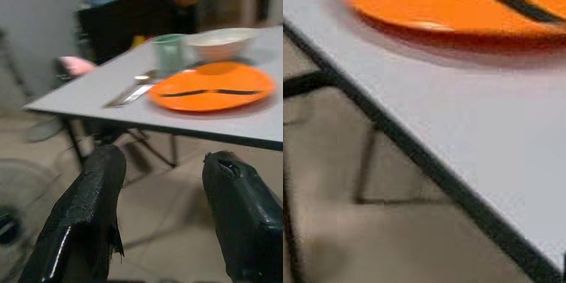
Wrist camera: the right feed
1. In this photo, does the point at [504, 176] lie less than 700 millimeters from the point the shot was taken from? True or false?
true
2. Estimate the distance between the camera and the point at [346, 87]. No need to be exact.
approximately 380 millimeters
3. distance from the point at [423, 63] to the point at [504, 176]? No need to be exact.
approximately 124 millimeters
